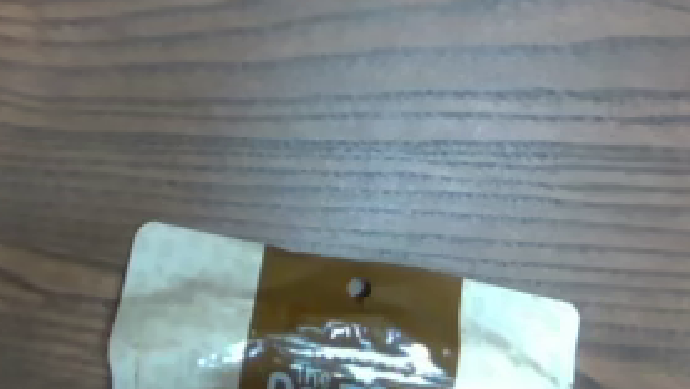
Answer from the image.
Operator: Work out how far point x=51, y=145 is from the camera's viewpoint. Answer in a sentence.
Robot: It's roughly 267 mm from the lens.
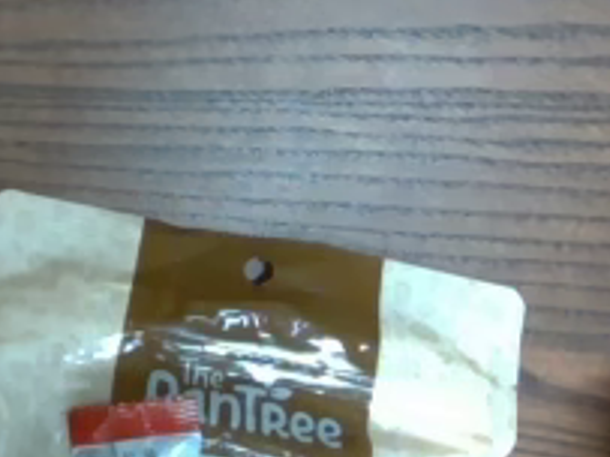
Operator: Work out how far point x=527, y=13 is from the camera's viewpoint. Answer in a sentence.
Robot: It's roughly 291 mm from the lens.
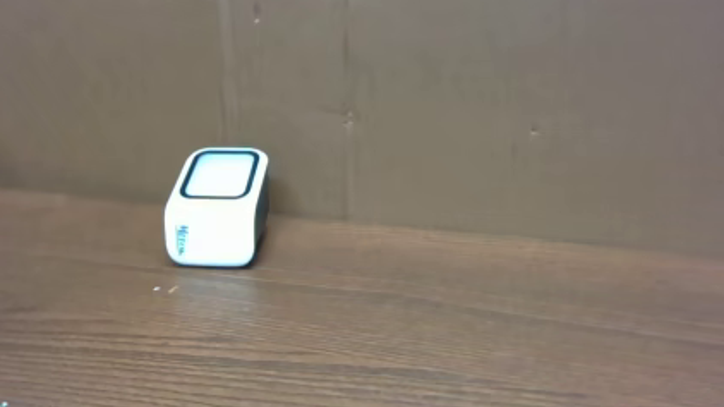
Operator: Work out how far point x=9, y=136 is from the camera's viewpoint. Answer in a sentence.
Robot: It's roughly 735 mm from the lens.
